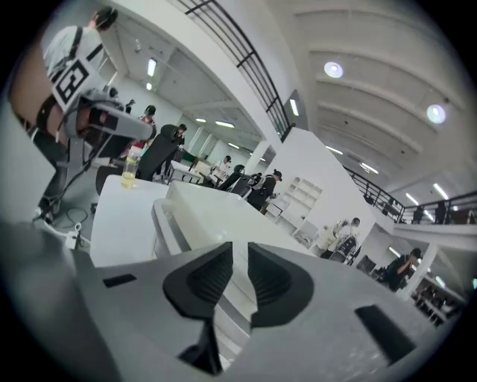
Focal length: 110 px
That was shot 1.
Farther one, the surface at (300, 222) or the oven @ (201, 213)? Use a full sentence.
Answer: Measured from the camera, the farther of the surface at (300, 222) and the oven @ (201, 213) is the surface at (300, 222).
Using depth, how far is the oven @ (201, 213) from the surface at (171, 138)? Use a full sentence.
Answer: In the real scene, the oven @ (201, 213) and the surface at (171, 138) are separated by 3.6 ft, point to point.
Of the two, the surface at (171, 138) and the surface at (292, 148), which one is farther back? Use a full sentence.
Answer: Of the surface at (171, 138) and the surface at (292, 148), the camera is farther from the surface at (292, 148).
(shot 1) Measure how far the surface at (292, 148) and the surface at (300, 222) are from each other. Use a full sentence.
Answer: Between the surface at (292, 148) and the surface at (300, 222), the distance is 8.5 ft.
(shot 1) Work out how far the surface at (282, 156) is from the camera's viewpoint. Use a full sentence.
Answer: The scene depth at the surface at (282, 156) is 13.0 ft.
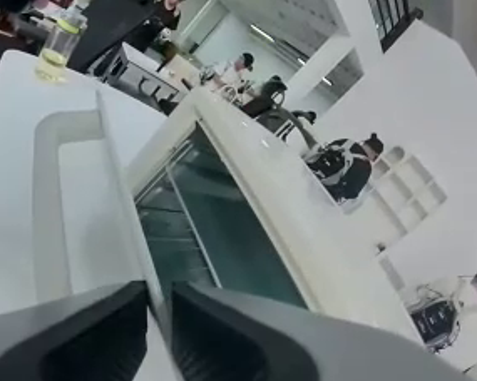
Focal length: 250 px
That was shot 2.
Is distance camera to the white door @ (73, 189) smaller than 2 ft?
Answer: yes
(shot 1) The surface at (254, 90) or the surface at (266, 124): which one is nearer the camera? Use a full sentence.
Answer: Checking the surface at (254, 90) against the surface at (266, 124), the one with less depth is the surface at (254, 90).
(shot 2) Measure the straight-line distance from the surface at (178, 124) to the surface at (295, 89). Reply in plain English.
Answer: Straight-line distance, the surface at (178, 124) to the surface at (295, 89): 11.5 ft.
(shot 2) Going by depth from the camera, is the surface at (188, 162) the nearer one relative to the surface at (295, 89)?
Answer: yes
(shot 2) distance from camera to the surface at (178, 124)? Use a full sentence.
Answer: The depth of the surface at (178, 124) is 0.8 ft.
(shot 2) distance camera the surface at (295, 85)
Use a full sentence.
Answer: The z-distance from the camera to the surface at (295, 85) is 11.1 ft.
